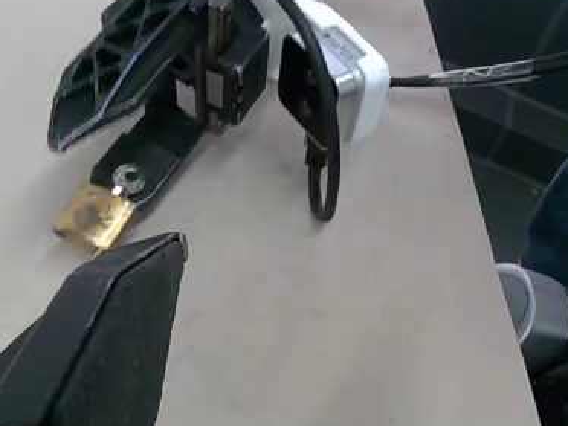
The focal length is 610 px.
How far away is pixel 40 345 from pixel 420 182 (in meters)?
0.267

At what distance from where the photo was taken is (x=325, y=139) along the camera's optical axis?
0.247 metres

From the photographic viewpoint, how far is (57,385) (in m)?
0.063

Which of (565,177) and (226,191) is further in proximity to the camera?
(565,177)

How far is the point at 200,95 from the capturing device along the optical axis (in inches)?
10.30

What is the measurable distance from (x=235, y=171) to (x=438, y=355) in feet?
0.421

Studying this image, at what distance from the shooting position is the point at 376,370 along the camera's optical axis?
240 millimetres

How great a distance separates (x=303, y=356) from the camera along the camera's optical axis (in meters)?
0.239

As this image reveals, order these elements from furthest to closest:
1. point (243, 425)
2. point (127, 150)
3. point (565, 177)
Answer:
point (565, 177) → point (127, 150) → point (243, 425)

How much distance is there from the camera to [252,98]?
0.264 m

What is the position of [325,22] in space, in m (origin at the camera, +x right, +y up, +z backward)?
(0.017, 0.078, -0.247)

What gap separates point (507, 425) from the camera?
9.16 inches

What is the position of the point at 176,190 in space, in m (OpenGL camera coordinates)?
(-0.049, 0.010, -0.283)

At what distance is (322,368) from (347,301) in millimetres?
35

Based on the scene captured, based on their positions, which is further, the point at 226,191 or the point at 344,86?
the point at 226,191

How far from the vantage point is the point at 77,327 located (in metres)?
0.070

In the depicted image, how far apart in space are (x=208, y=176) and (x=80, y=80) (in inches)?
3.36

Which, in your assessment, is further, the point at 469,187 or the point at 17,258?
the point at 469,187

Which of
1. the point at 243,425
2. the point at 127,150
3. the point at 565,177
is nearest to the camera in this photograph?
the point at 243,425

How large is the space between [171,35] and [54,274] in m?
0.104

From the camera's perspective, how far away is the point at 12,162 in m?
0.277

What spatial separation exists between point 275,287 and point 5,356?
19.1 cm

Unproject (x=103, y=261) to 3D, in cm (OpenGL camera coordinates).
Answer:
(-2.4, -0.7, -8.4)
